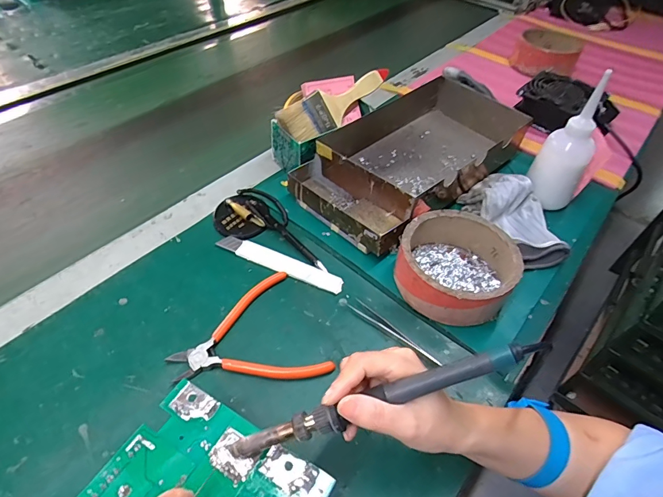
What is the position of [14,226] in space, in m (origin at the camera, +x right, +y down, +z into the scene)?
(-0.395, -0.027, 0.499)

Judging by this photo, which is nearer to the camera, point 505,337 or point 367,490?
point 367,490

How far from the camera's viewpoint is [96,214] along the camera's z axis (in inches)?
21.51

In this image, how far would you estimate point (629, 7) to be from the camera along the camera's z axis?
976mm

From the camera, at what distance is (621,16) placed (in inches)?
39.15

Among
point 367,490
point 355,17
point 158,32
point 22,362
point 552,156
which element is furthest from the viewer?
point 355,17

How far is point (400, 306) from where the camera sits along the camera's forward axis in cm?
43.3

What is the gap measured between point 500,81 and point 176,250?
0.72 meters

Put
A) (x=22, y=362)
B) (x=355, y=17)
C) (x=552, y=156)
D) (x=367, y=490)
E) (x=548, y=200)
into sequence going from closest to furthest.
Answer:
(x=367, y=490) → (x=22, y=362) → (x=552, y=156) → (x=548, y=200) → (x=355, y=17)

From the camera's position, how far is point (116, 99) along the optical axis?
2.304ft

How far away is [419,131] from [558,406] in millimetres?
856

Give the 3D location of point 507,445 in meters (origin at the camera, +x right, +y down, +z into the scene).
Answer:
(0.128, 0.143, 0.291)

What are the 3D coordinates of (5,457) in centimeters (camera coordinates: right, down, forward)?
(-26.1, 16.7, 32.1)

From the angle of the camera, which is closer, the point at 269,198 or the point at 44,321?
the point at 44,321

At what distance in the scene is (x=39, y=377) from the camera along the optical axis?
1.193 ft

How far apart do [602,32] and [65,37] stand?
1282mm

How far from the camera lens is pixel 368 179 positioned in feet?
1.56

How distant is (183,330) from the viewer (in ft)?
1.32

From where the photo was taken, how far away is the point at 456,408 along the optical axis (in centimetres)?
27.9

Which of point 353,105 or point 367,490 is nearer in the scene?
point 367,490

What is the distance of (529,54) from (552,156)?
0.38 m

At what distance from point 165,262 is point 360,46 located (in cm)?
68.6

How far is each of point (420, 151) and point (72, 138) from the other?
21.36 inches
